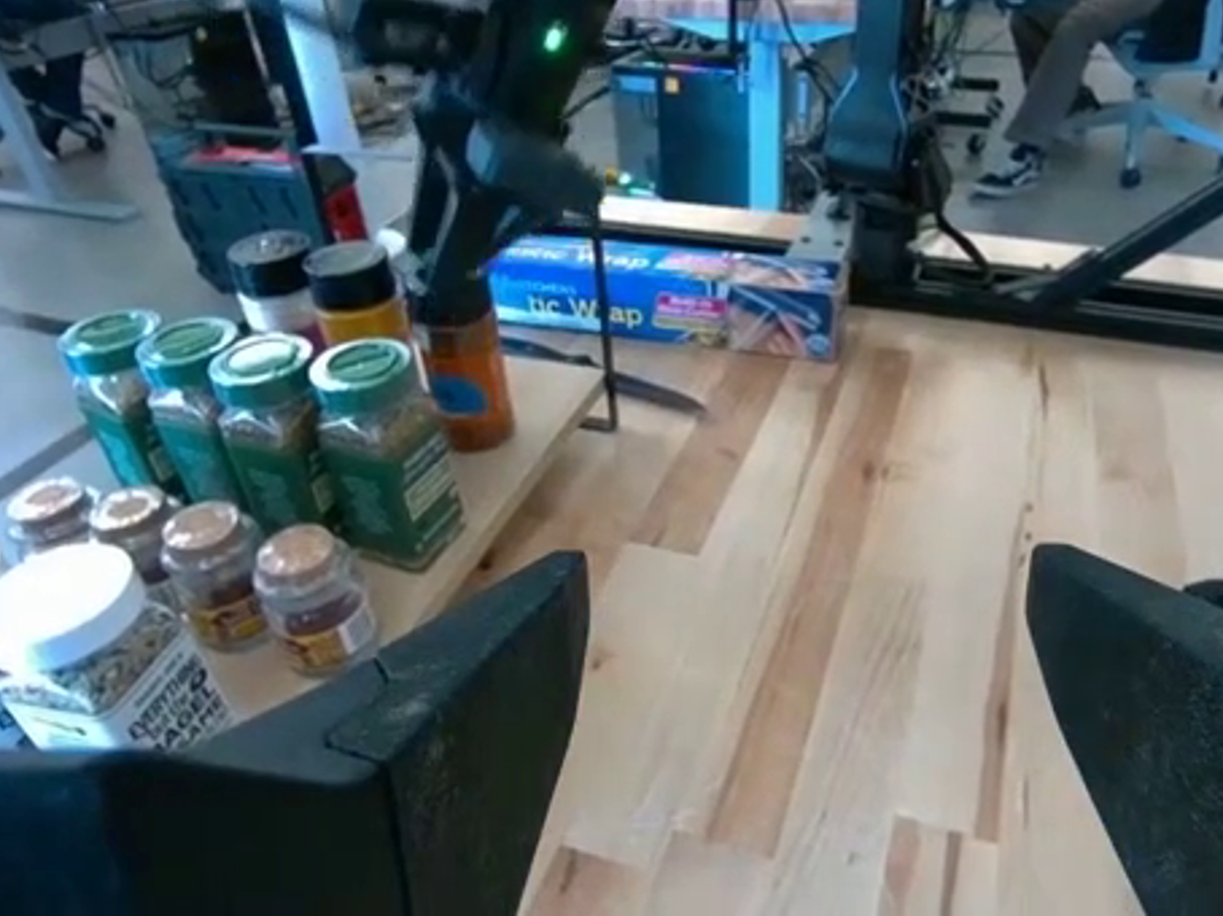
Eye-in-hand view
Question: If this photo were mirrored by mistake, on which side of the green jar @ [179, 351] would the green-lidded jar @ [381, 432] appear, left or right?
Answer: left

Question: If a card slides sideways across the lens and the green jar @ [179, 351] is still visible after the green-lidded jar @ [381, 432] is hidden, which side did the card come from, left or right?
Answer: right

